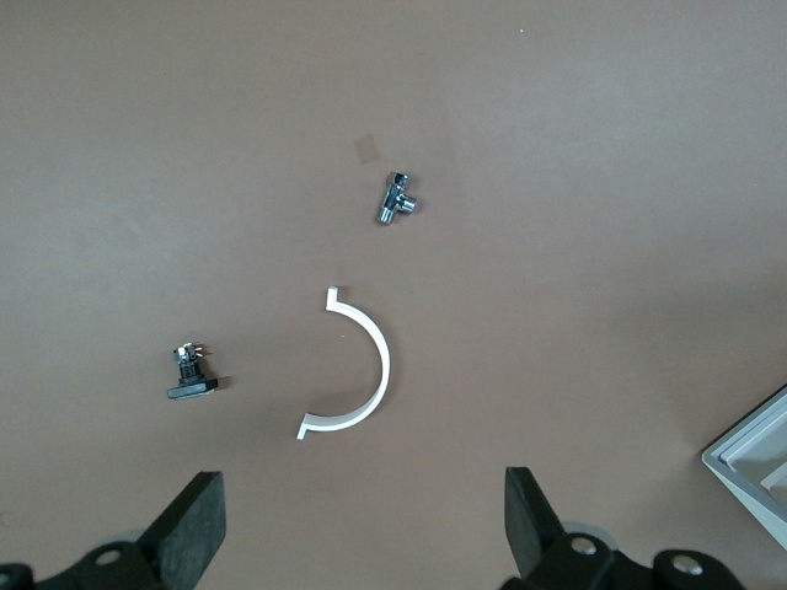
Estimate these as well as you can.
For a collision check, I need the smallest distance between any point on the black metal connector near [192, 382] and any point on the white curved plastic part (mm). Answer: ~113 mm
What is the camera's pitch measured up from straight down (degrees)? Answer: ~9 deg
